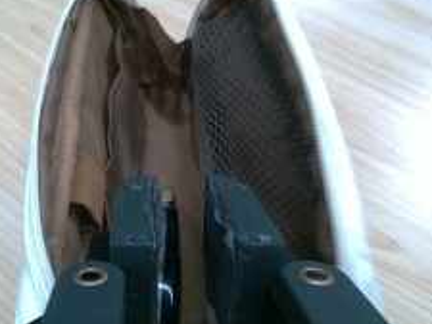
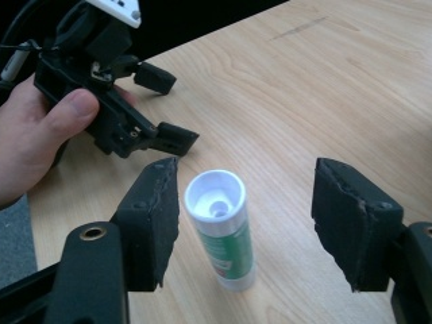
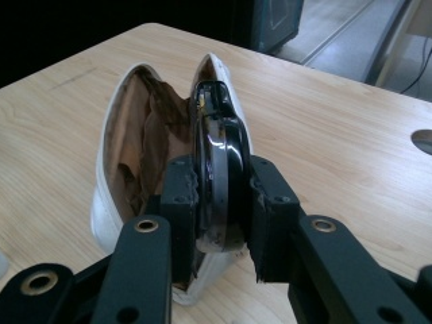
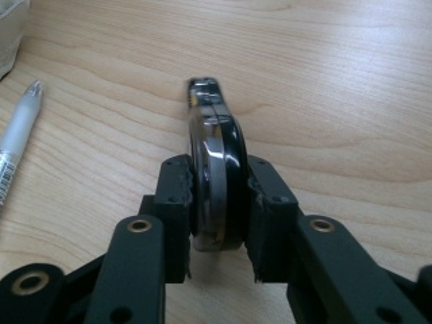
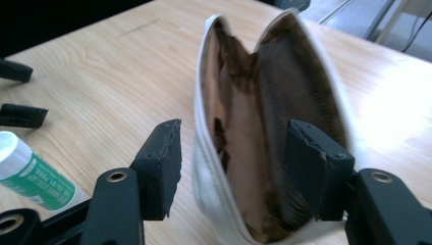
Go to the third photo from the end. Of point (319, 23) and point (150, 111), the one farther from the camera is point (319, 23).
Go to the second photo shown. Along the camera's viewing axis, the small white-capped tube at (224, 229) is 12.0 cm out.
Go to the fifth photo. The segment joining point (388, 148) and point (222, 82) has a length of 19.7 cm.
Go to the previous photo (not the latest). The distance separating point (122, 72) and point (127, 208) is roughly 9.3 cm.
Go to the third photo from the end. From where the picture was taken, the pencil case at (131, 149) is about 21.1 cm away.
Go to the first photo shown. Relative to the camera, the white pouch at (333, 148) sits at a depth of 12.6 cm.
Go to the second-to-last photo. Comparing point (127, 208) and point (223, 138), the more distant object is point (127, 208).
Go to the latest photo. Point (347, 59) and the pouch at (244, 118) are 21.6 cm apart.
